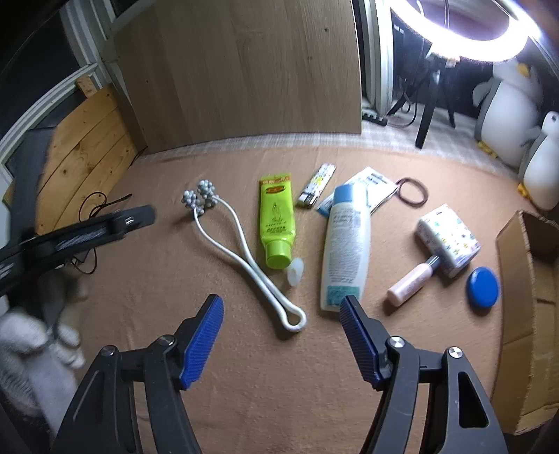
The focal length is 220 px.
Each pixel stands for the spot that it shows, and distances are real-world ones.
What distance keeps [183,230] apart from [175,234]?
1.5cm

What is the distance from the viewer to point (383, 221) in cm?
24.4

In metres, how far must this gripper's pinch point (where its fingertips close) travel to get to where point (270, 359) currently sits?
0.098

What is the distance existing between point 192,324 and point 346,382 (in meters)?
0.157

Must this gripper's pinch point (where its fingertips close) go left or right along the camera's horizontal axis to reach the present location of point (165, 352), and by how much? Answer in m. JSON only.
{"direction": "left", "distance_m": 0.044}

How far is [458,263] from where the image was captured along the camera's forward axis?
0.553ft

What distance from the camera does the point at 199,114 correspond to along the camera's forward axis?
394 mm

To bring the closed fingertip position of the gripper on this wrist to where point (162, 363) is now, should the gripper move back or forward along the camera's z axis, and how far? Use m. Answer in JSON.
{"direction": "back", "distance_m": 0.070}

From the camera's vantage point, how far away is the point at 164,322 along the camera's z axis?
0.754 feet

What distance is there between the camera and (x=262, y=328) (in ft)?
0.683

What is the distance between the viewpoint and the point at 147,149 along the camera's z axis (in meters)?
0.506

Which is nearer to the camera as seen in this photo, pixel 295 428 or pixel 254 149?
pixel 295 428

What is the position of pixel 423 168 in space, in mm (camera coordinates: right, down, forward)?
(229, -119, 277)

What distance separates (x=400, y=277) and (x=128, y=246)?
41.7cm

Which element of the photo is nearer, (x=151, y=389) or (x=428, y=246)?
(x=151, y=389)

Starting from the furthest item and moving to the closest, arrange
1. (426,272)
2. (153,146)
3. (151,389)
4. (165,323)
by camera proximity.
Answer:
(153,146) → (165,323) → (426,272) → (151,389)

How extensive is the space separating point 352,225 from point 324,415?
19.1 cm

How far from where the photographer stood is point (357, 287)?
7.48 inches

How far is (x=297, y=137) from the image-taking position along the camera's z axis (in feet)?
1.245

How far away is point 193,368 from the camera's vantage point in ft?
0.222

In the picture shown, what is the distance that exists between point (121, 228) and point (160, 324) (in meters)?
0.156

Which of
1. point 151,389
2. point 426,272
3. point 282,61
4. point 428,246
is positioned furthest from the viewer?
point 282,61

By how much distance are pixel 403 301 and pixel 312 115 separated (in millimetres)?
343

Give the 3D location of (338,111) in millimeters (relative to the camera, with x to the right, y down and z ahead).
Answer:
(104, -238, 329)

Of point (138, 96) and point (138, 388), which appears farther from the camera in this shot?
point (138, 96)

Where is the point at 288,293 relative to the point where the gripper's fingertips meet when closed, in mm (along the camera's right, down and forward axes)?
(7, 17, 93)

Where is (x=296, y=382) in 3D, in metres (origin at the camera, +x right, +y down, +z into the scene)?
(0.015, 0.130, 0.173)
